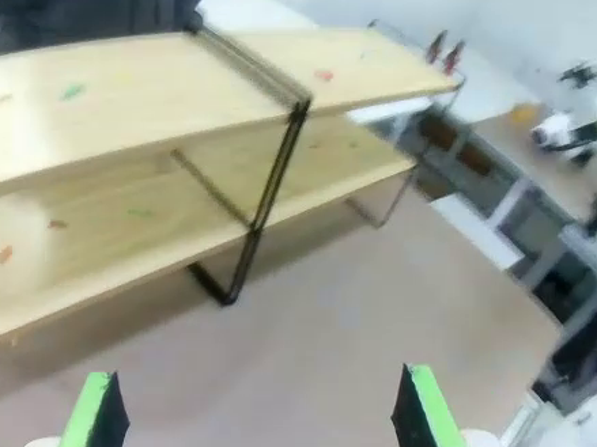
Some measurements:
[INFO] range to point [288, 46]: 0.644m
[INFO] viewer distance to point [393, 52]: 0.798m
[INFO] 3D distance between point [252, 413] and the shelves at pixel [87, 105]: 0.433m
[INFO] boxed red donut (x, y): not in view
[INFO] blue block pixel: no blue block in this image
